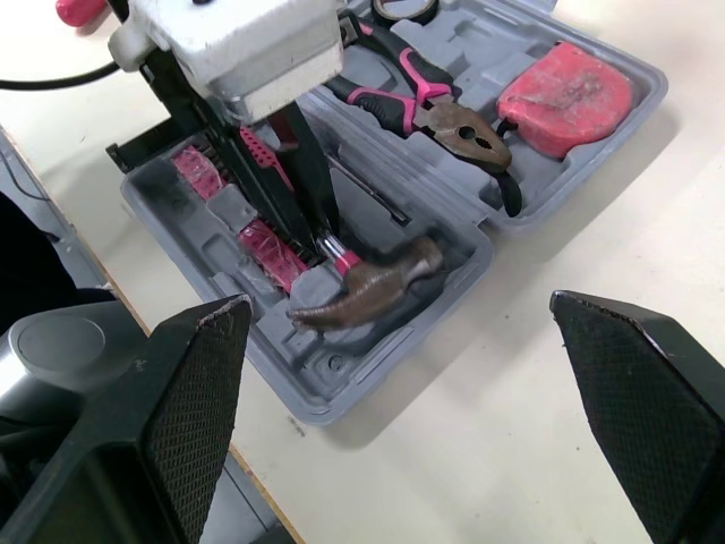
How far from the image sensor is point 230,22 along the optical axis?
105 millimetres

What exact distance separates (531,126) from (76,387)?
0.349 m

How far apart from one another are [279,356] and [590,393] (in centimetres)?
15.2

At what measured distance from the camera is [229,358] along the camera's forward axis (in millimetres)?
88

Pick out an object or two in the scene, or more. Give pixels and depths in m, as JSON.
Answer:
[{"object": "red tape measure", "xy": [565, 95], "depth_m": 0.222}]

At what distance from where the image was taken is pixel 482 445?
18.7cm

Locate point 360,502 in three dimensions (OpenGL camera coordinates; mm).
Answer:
(0, -98, -189)

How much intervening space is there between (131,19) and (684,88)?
0.262 metres

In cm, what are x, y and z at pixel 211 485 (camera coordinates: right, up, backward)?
(-2.6, -3.6, -7.5)

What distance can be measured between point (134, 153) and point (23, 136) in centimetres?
23.6

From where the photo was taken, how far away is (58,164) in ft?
1.045

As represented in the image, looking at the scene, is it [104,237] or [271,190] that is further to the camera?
[104,237]

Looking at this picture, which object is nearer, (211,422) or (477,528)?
(211,422)

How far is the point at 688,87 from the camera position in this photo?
9.06 inches

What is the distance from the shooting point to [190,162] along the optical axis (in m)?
0.268

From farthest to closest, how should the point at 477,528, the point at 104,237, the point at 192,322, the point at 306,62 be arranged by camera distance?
the point at 104,237
the point at 477,528
the point at 306,62
the point at 192,322

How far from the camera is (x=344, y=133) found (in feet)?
0.814

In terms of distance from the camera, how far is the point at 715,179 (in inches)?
8.17
